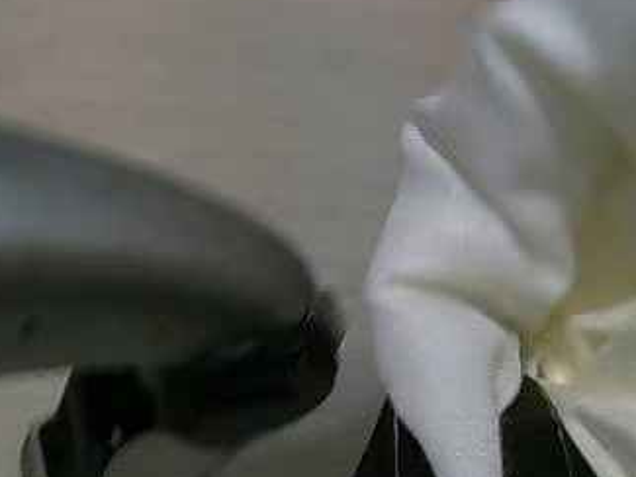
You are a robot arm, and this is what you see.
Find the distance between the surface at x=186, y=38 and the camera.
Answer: 0.896 m
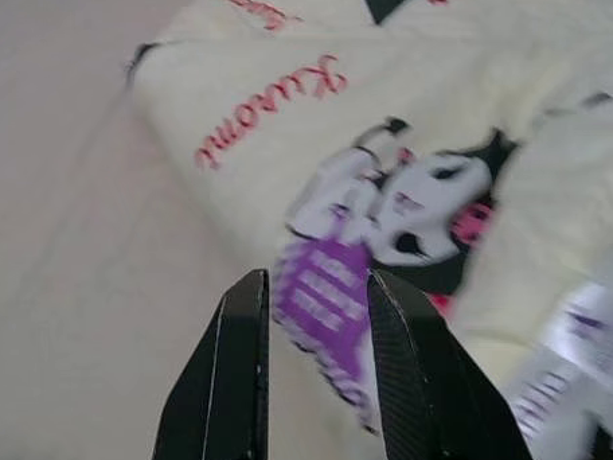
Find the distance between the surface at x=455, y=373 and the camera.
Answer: 0.080 m
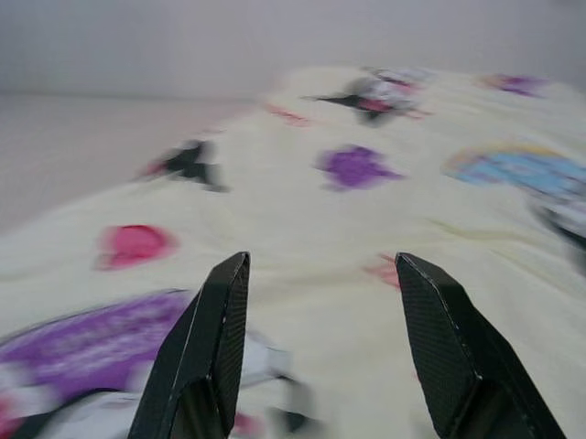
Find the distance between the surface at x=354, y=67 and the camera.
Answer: 0.869 m
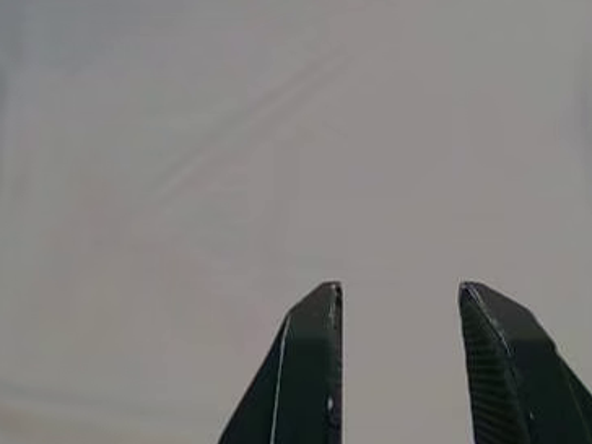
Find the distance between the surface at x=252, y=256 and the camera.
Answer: 0.546 m
